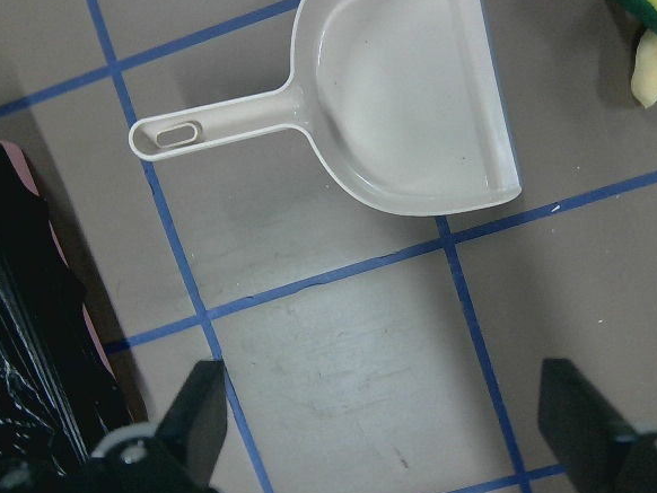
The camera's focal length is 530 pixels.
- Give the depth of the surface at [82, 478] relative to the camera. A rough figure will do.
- 10 centimetres
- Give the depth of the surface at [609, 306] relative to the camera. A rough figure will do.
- 46 centimetres
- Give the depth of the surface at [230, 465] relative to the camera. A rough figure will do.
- 52 centimetres
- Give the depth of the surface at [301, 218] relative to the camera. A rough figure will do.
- 48 centimetres
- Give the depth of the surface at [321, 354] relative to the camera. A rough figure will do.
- 49 centimetres
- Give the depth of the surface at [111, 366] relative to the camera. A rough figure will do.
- 52 centimetres
